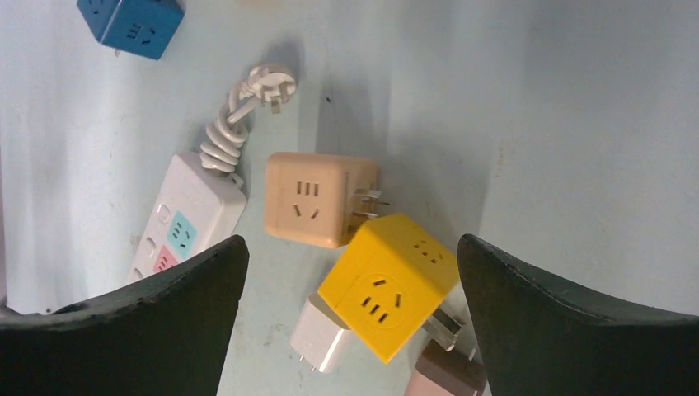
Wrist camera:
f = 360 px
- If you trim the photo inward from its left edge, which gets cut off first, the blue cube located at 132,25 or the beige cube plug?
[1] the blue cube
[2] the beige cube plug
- [1]
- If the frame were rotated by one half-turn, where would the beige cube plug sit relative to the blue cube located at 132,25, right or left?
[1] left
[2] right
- [1]
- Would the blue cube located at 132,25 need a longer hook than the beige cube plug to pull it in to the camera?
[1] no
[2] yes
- [2]
